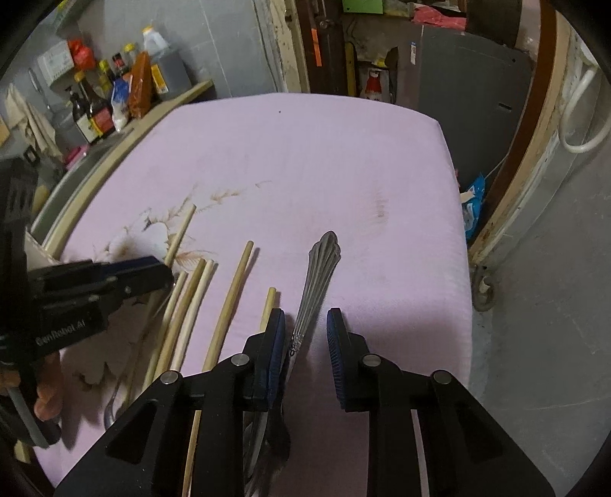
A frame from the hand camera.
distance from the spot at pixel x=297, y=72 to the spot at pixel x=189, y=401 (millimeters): 634
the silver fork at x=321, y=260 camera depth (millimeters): 140
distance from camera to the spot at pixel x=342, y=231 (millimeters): 154
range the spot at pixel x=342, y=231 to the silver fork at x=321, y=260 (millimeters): 28
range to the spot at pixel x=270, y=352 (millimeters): 82
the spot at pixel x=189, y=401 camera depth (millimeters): 60
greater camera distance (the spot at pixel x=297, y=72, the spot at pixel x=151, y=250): spot at pixel x=297, y=72
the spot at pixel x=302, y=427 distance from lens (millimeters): 97
